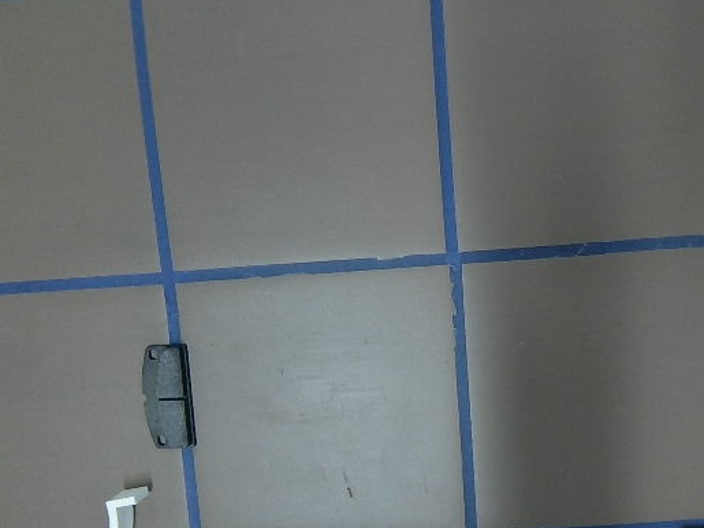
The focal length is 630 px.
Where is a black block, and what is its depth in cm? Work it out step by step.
Position in the image: (170, 394)
Edges: (163, 345), (172, 449)
Size in the image = √((172 - 163)² + (449 - 345)²) = 104 px
Real size ≈ 8.9 cm
Depth = focal length · real size / size in the image = 630 · 8.9 / 104 = 53.9 cm
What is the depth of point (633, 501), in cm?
53.5
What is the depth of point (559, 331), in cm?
52.0
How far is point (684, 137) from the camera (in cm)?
49.8
